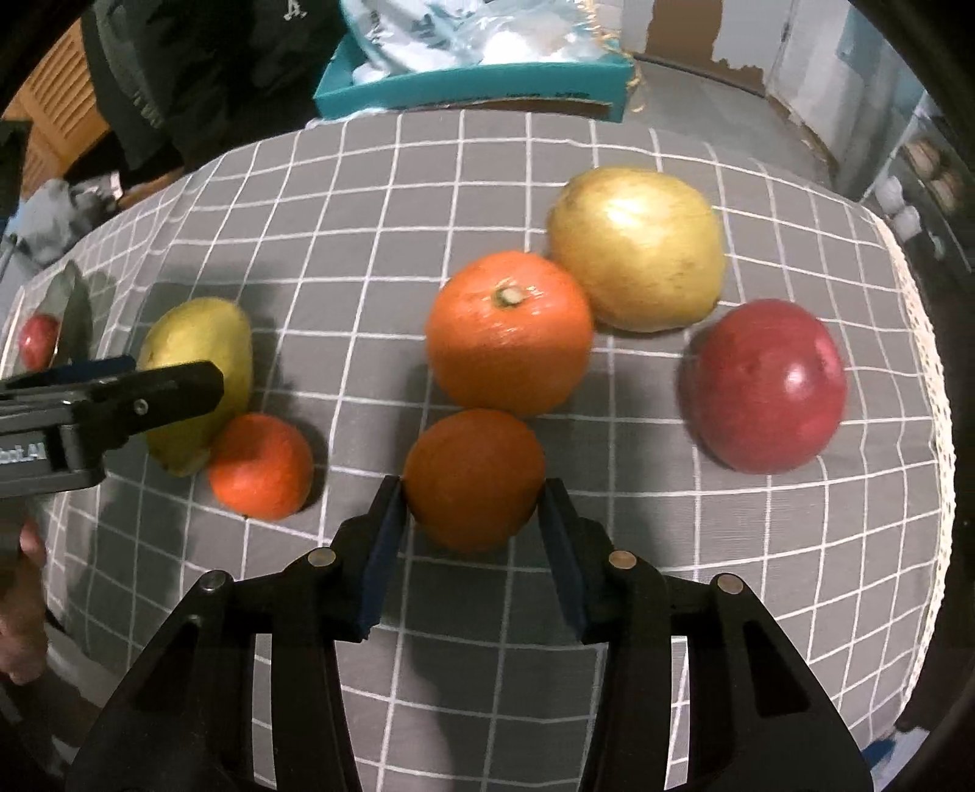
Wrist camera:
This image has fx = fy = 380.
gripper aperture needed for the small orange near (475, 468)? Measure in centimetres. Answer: 4.3 cm
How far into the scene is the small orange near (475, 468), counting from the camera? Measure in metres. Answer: 0.100 m
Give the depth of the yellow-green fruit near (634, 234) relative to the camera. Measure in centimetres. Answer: 11.0 cm
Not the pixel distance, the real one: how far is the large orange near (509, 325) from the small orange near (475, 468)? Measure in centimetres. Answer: 4.5 cm
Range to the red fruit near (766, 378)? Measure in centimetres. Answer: 9.6 cm
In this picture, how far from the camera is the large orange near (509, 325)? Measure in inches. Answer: 4.5 in
